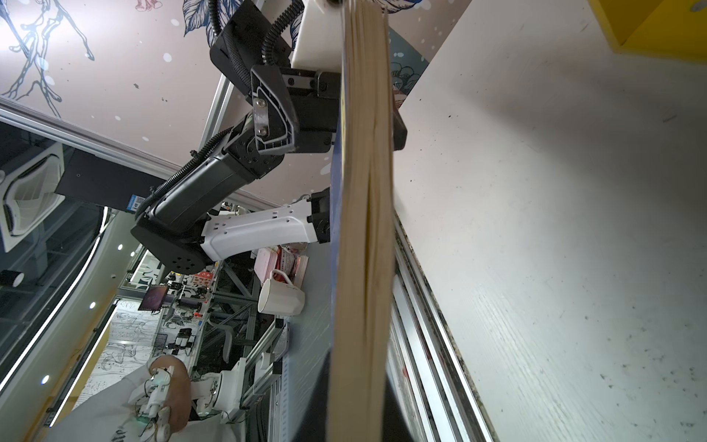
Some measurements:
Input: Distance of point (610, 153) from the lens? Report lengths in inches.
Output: around 9.6 in
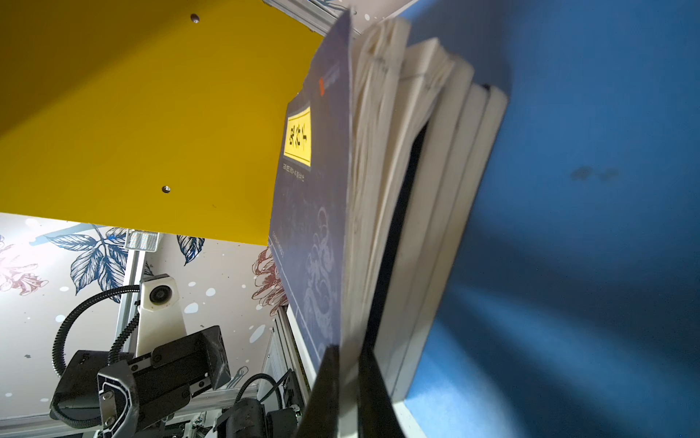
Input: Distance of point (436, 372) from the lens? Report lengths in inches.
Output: around 4.1 in
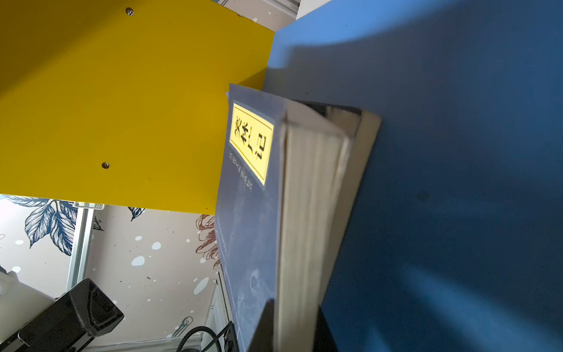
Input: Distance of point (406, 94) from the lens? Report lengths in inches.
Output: around 3.9 in
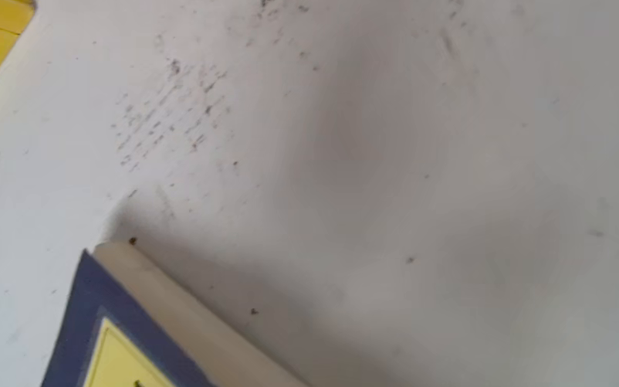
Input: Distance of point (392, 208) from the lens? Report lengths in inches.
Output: around 5.6 in
